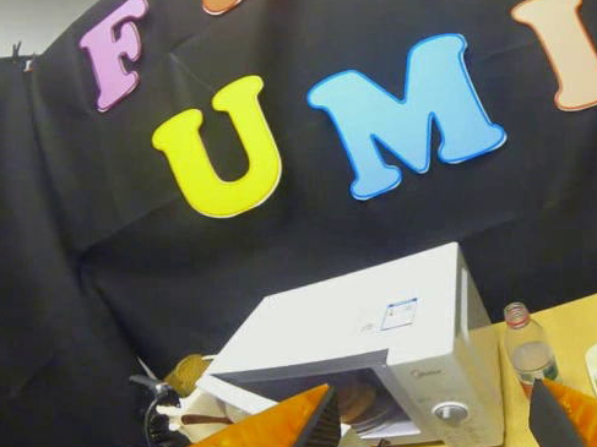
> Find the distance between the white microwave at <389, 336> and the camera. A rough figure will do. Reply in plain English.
The white microwave at <389, 336> has a depth from the camera of 43 cm.
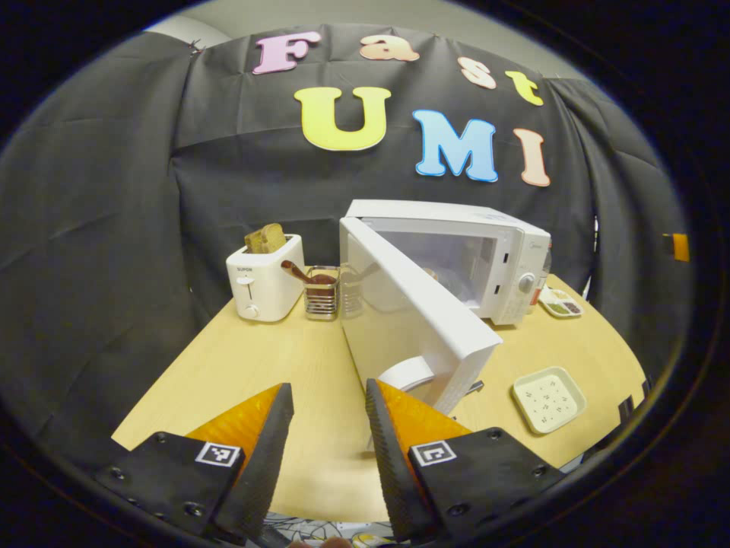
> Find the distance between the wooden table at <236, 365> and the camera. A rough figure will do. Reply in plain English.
The wooden table at <236, 365> has a depth from the camera of 39 cm.
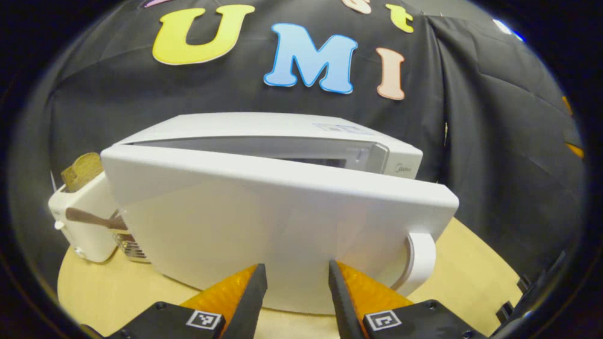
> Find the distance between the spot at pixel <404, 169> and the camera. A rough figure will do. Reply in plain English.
The spot at pixel <404, 169> has a depth from the camera of 26 cm.
